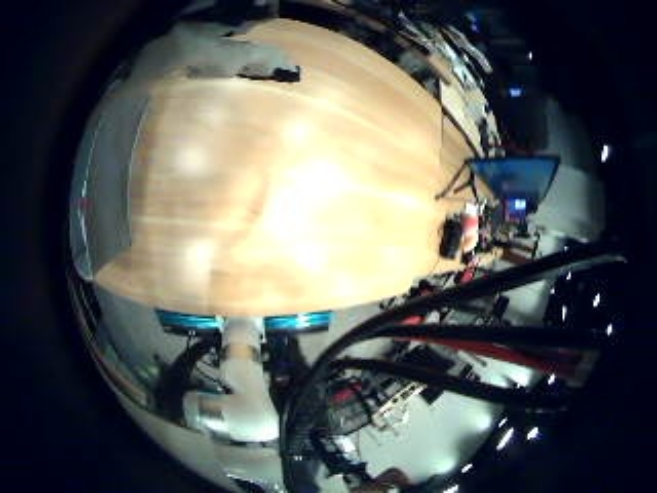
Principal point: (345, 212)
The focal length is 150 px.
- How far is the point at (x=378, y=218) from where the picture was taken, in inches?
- 15.2 in
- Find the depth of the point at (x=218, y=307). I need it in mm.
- 247 mm
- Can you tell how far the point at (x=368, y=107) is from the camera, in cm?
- 30.8 cm
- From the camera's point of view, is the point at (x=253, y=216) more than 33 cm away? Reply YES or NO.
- NO
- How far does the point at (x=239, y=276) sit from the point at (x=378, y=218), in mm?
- 343 mm
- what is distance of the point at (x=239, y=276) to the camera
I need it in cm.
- 26.2 cm
